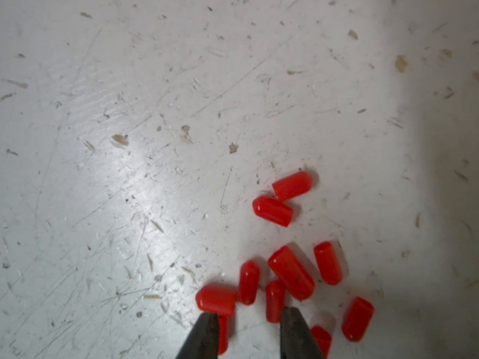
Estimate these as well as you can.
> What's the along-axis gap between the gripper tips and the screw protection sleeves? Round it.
2 centimetres.
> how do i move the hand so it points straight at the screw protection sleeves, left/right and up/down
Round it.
Right 2 centimetres, up 1 centimetre.
